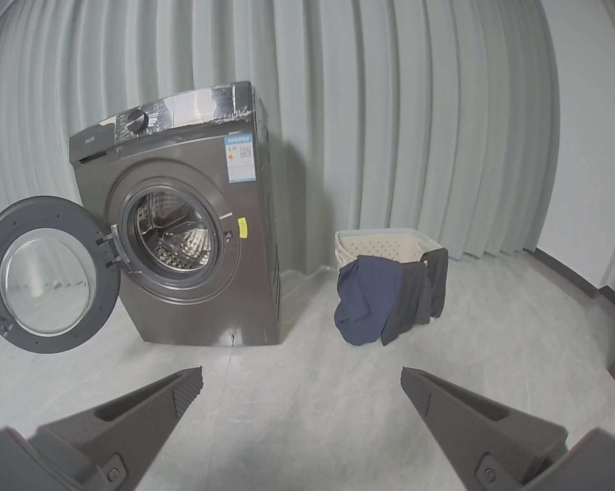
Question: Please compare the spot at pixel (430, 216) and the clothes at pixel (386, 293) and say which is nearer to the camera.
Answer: clothes at pixel (386, 293)

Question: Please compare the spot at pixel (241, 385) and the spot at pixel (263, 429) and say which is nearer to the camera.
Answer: spot at pixel (263, 429)

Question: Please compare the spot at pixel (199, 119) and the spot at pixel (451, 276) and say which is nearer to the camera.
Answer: spot at pixel (199, 119)

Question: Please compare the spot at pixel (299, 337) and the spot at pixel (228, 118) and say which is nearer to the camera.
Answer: spot at pixel (228, 118)

